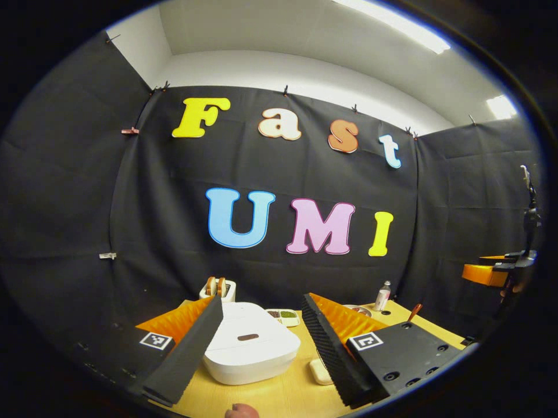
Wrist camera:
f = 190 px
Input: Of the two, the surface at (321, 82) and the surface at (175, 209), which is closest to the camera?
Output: the surface at (175, 209)
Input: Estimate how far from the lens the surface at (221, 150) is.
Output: around 843 millimeters
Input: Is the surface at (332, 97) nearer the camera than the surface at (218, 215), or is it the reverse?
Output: the surface at (218, 215)
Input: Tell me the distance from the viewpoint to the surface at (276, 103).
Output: around 932 millimeters
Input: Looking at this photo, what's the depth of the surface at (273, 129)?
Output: around 911 millimeters
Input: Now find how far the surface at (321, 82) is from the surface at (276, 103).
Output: around 496 millimeters
